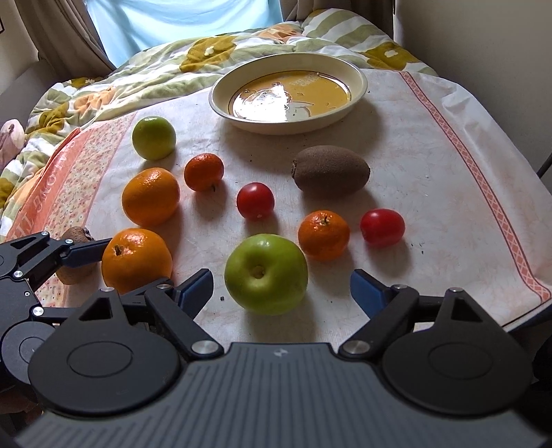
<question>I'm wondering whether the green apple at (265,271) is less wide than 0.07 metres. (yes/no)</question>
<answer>Yes</answer>
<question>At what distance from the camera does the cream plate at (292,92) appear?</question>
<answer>About 32.2 centimetres</answer>
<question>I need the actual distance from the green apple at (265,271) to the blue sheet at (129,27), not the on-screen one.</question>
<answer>About 177.3 centimetres</answer>
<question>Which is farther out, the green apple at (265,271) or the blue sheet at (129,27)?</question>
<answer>The blue sheet</answer>
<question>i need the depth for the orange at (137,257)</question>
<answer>About 16.2 centimetres</answer>
